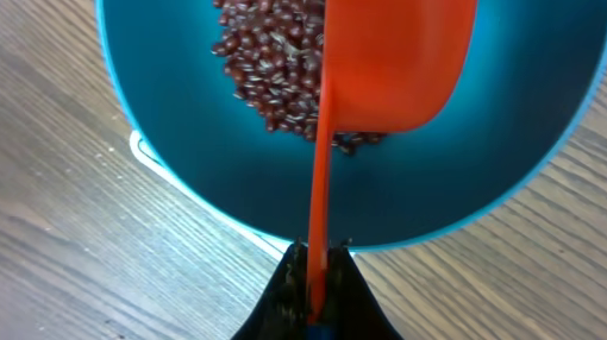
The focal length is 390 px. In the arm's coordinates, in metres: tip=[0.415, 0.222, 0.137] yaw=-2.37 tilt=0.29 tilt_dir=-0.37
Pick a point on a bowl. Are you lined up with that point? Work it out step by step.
Bowl: at (418, 184)
Spot straight below the gripper: (348, 173)
Error right in the image ≈ 0.029 m
Error up in the image ≈ 0.000 m
Image right, in the arm's axes = (cos(yaw), sin(yaw)) = (cos(-2.37), sin(-2.37)) = (-0.717, -0.697)
Image up, in the arm's axes = (-sin(yaw), cos(yaw)) = (0.697, -0.717)
Move = error right × image right + error up × image up = 0.029 × (-0.717, -0.697) + 0.000 × (0.697, -0.717) = (-0.021, -0.020) m
Goal = tip + move = (0.415, 0.222) + (-0.021, -0.020) = (0.394, 0.202) m
Length of the move = √((-0.021)² + (-0.020)²) = 0.029 m
Lined up (within 0.02 m)? 0.029 ≥ 0.02, so no
